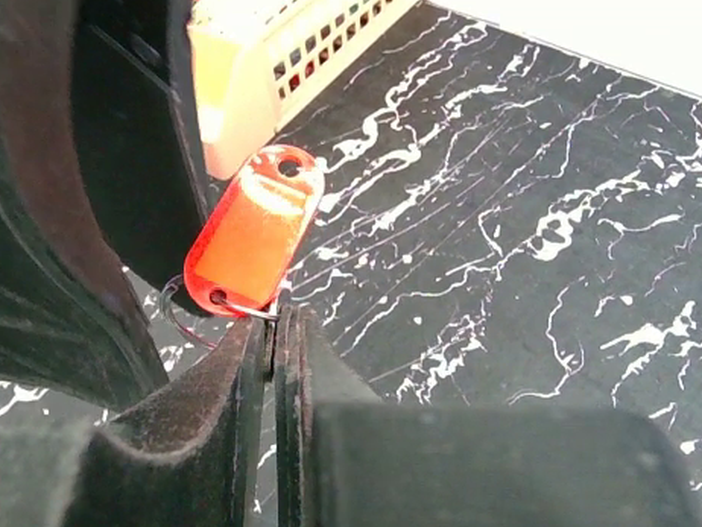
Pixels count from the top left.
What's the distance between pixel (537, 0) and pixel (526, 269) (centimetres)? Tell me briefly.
Pixel (537, 0) and pixel (526, 269) are 29.3 centimetres apart.
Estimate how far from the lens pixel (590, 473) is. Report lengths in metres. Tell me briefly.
Pixel (590, 473) sits 0.033 metres from the camera.
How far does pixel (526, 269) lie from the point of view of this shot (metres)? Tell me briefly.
Pixel (526, 269) appears at a camera distance of 0.394 metres.
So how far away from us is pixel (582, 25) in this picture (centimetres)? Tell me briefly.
Along the camera's viewing axis, pixel (582, 25) is 52.9 centimetres out.
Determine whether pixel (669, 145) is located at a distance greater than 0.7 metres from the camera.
no
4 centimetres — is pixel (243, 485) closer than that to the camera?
no
